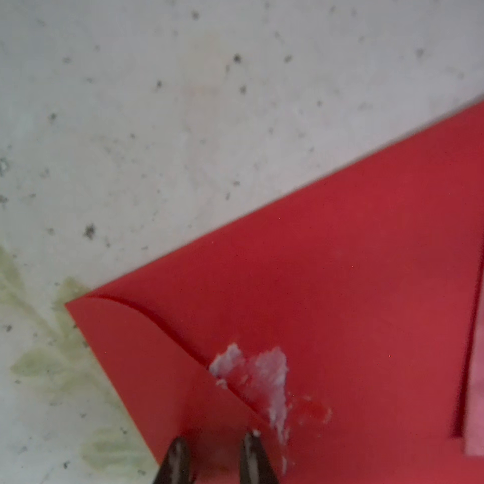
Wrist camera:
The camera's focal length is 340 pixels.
**Question:** How does the arm need to move the fingertips, in the gripper frame, to reach the red envelope @ x=338, y=264? A rough figure will do. Answer in a sentence.
**Answer:** Head 0.03 metres right, 0.05 metres up and 0.01 metres forward.

